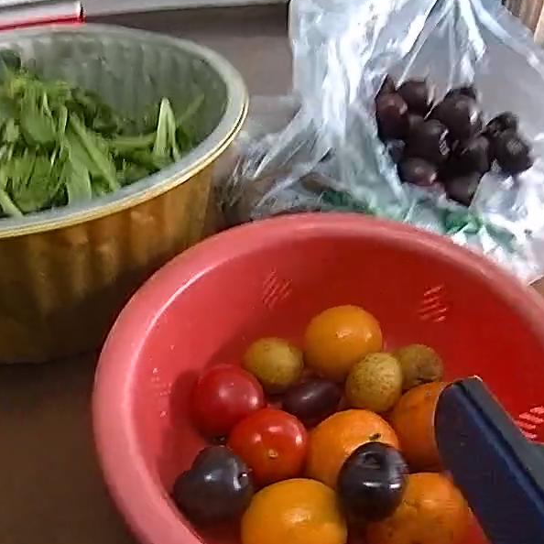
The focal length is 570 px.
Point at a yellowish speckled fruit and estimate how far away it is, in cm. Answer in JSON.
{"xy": [272, 360], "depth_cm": 24.5}
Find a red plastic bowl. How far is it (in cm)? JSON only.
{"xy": [256, 281], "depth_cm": 26.2}
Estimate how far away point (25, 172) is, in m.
0.293
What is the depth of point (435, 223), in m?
0.280
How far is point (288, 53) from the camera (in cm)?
176.5
